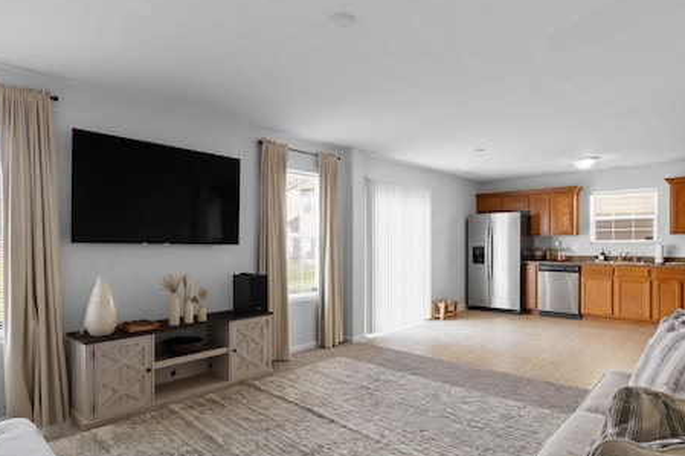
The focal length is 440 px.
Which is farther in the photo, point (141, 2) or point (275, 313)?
point (275, 313)

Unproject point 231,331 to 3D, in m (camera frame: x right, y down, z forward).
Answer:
(-1.00, 0.93, 3.84)

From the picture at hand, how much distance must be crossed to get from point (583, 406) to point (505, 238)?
6.03m

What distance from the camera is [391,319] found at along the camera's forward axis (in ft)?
21.5

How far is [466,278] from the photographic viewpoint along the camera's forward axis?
8597mm

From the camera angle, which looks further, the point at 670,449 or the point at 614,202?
the point at 614,202

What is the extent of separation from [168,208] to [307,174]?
1.91m

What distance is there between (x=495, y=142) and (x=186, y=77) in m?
3.77

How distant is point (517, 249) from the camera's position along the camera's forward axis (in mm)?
7917

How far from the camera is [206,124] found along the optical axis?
4228 mm

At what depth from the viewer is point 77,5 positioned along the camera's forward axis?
88.8 inches

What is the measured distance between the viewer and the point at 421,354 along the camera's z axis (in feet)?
16.7

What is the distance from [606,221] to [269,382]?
261 inches

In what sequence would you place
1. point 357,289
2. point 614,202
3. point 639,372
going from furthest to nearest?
point 614,202, point 357,289, point 639,372

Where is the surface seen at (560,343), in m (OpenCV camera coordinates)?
(2.77, 1.48, 5.70)

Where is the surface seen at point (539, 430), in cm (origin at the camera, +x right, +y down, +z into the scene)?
(134, 139, 305)

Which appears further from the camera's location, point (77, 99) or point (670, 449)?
point (77, 99)

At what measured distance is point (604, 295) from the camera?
7263 millimetres

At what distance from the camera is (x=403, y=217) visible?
22.5 ft

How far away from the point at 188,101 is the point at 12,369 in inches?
98.4

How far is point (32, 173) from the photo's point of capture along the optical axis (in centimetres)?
305

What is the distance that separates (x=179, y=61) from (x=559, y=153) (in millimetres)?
5165

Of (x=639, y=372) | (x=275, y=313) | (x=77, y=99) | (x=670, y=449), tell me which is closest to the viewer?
(x=670, y=449)
